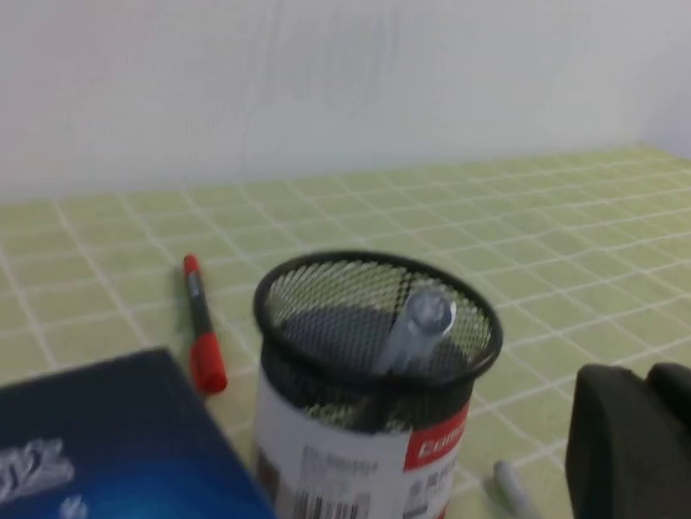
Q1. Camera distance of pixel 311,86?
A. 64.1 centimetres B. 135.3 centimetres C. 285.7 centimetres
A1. A

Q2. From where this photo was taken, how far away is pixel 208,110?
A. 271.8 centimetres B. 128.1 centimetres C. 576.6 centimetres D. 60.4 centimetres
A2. D

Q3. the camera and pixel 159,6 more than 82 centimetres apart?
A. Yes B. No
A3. B

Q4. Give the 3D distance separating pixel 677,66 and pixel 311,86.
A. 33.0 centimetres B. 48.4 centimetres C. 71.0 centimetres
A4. B

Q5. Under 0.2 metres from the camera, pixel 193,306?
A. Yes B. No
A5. B

